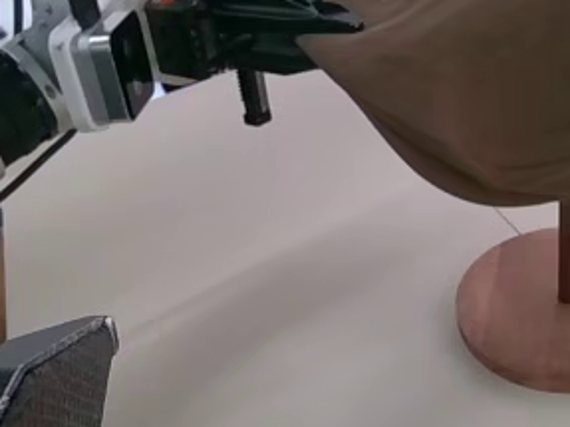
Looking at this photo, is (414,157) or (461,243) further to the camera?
(461,243)

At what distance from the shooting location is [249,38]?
39.1 centimetres

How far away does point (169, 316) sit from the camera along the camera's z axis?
1.867ft

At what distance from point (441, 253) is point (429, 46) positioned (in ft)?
0.788

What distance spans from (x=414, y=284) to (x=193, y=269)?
173 millimetres

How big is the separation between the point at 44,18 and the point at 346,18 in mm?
154

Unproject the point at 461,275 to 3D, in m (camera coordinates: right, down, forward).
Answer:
(0.121, 0.043, 0.537)

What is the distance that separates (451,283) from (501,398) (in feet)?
0.345

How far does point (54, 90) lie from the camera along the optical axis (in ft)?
1.361

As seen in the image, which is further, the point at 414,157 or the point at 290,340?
the point at 290,340

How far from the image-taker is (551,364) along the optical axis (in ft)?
1.470

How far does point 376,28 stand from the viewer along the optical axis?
0.369m

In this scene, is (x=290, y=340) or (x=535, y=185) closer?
(x=535, y=185)

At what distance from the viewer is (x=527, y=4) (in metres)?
0.326

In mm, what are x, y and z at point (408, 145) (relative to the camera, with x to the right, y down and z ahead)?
(56, -30, 365)

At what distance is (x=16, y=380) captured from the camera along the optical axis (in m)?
0.072

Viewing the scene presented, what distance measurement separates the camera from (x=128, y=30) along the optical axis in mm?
363

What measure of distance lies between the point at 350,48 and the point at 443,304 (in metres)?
0.217

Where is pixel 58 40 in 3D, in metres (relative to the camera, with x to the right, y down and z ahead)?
(-0.100, -0.076, 0.354)

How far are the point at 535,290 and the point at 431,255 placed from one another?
0.085 meters

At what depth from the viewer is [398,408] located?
1.501 feet
